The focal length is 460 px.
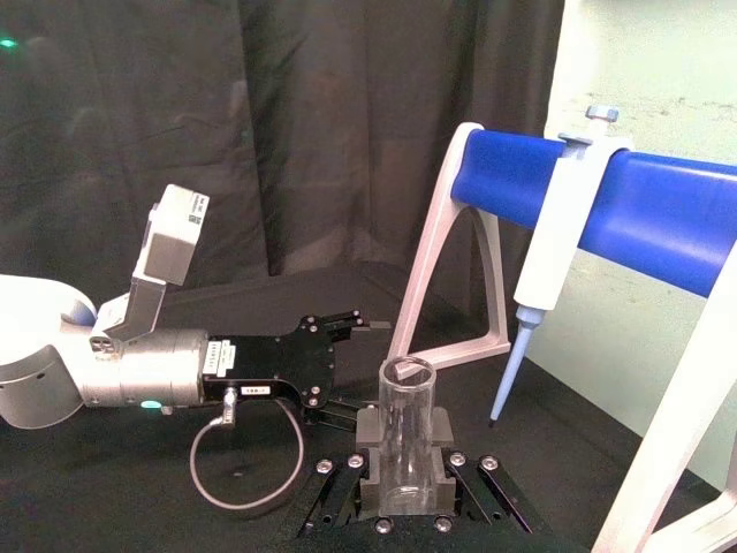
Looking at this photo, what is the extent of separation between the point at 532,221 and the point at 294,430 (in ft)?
0.954

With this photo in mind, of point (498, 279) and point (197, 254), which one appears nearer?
point (498, 279)

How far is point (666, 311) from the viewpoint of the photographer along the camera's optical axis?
2.244 ft

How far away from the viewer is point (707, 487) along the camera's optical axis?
1.264 feet

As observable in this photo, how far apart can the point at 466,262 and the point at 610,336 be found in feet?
0.937

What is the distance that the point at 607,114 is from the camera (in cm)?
28.3

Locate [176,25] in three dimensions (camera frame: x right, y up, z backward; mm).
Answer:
(-251, 332, -591)

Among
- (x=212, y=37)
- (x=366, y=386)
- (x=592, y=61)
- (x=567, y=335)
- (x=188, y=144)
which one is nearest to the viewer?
(x=366, y=386)

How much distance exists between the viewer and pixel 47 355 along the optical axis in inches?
11.56

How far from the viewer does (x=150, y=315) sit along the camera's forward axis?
284mm

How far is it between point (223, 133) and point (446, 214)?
38.9 centimetres

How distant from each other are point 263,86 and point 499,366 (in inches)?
20.36

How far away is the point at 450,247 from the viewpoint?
87.9 centimetres

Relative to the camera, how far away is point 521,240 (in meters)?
0.841

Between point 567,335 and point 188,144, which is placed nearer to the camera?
point 188,144

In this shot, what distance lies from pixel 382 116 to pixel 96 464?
24.50 inches

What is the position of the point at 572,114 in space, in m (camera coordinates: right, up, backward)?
(0.350, 0.278, -0.768)

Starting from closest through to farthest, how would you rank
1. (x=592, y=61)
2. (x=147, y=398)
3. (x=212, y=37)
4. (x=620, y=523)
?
(x=620, y=523), (x=147, y=398), (x=212, y=37), (x=592, y=61)

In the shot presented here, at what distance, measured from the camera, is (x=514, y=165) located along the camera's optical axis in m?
0.382

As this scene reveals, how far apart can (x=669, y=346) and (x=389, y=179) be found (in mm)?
522

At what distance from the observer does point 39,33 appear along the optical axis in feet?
1.774

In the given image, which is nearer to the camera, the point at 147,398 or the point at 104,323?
the point at 104,323

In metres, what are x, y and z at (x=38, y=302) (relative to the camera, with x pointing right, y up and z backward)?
(-0.229, -0.017, -0.313)
